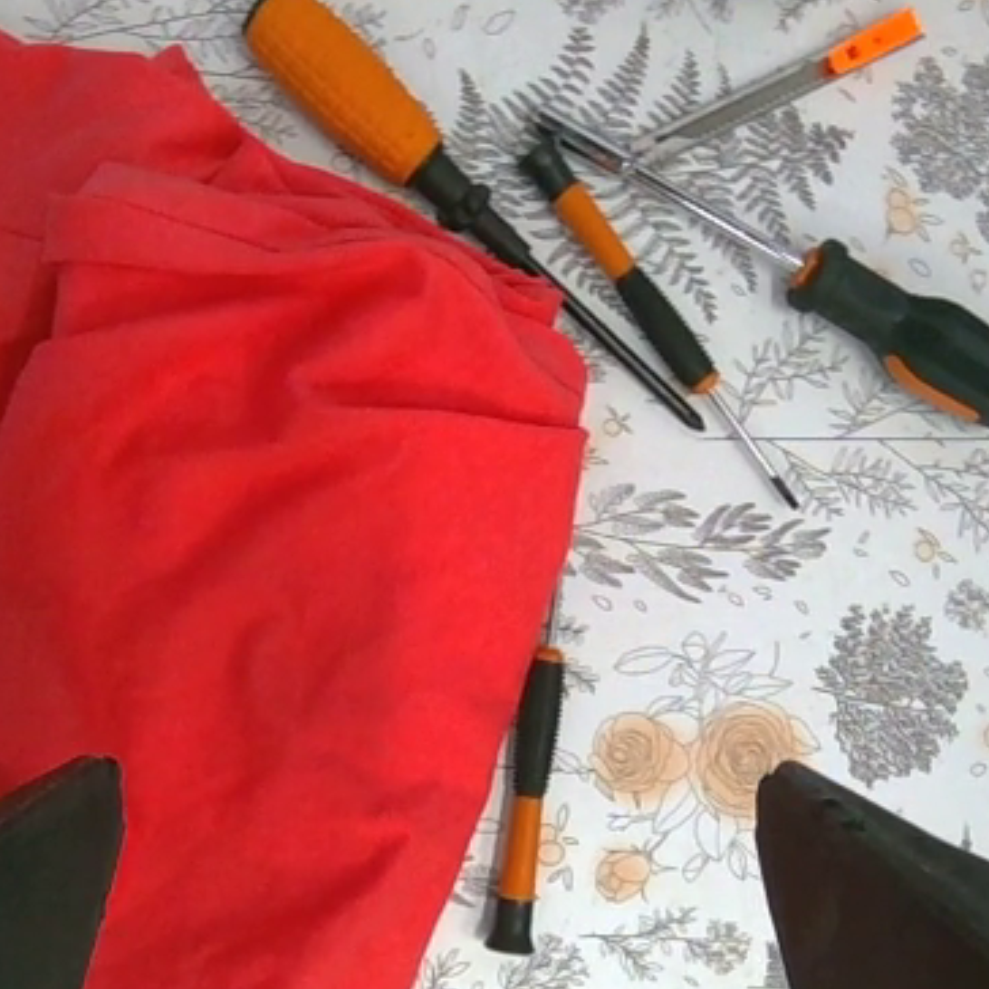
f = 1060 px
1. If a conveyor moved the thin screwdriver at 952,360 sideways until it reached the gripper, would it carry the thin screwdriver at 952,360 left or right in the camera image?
left
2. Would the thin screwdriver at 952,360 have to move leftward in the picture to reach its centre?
yes
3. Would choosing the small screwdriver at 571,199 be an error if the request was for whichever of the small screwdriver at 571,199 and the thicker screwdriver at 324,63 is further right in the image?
no
